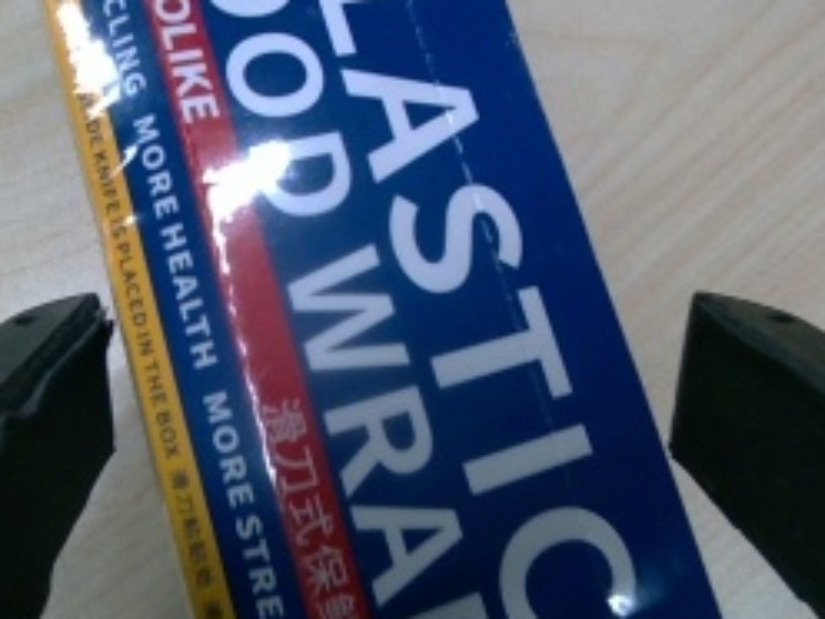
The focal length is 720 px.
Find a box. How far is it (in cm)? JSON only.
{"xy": [400, 301], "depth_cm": 7.1}
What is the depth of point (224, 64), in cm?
7.2
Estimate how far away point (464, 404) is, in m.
0.07
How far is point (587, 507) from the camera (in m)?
0.07
